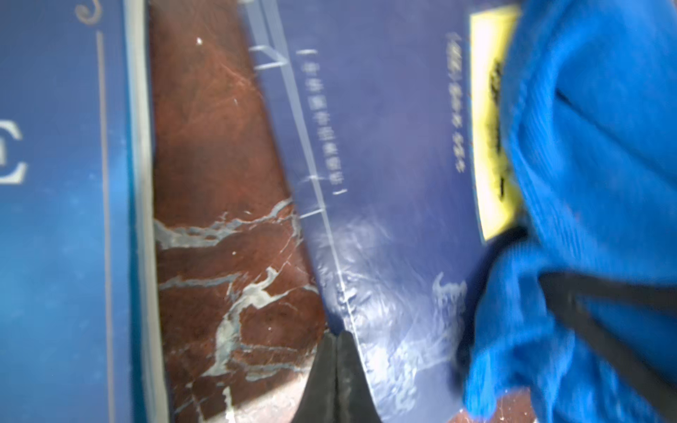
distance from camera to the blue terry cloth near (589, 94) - 9.9cm
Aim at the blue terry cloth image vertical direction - up
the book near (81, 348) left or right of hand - left
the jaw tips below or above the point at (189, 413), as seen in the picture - above
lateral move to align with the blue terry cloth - right by 10.5cm
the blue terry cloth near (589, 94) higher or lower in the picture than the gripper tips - higher
